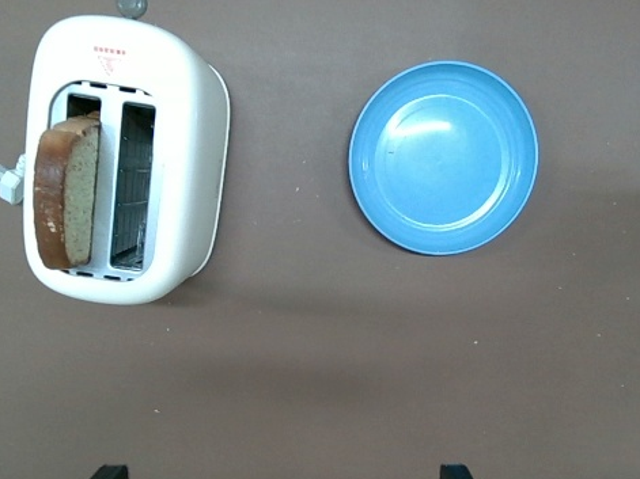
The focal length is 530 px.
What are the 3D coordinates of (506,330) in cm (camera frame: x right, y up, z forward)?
(21.6, -10.6, 60.6)

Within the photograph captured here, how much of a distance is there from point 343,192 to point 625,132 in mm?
318

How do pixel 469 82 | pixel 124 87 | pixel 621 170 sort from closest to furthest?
1. pixel 124 87
2. pixel 469 82
3. pixel 621 170

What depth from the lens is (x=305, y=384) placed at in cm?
60.3

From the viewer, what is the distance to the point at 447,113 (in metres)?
0.56

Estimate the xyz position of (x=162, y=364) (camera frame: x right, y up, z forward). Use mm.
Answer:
(-181, -143, 594)

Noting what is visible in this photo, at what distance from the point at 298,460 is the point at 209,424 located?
0.377 feet

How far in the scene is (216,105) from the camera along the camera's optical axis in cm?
48.2

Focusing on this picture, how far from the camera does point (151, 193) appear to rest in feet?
1.34

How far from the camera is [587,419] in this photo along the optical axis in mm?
624

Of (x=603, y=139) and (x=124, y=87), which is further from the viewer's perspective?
(x=603, y=139)

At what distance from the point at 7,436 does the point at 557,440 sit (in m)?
0.66

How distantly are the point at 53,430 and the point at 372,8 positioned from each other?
0.59 meters

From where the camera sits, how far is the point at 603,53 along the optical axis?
22.57 inches

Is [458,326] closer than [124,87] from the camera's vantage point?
No

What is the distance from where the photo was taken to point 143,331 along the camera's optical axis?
1.930 ft

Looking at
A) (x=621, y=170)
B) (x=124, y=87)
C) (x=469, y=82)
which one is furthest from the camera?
(x=621, y=170)

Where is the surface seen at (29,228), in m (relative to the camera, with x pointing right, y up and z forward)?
(-0.227, 0.008, 0.410)

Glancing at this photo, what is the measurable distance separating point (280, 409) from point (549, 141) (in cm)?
42.7

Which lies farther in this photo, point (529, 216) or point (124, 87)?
point (529, 216)

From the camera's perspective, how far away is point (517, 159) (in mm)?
566

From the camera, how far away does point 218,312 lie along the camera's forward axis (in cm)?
58.9

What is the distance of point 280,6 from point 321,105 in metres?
0.11
